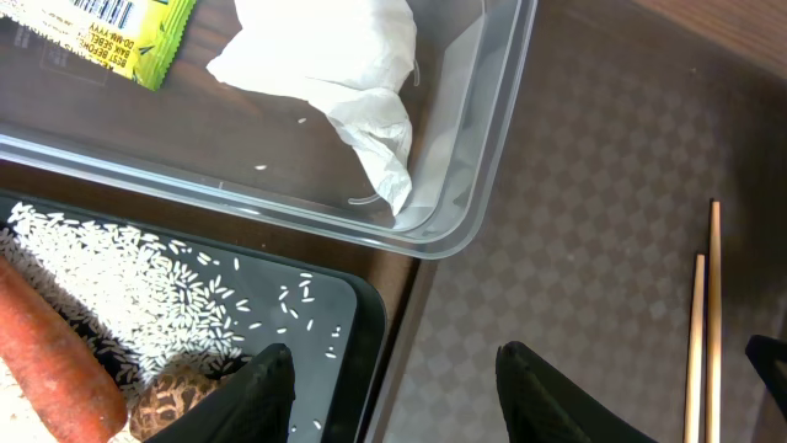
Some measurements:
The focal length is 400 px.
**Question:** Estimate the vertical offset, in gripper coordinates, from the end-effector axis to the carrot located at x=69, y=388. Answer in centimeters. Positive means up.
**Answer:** -7.3

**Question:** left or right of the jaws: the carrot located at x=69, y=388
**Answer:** left

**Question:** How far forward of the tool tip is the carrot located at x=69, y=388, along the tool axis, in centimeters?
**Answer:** 5.6

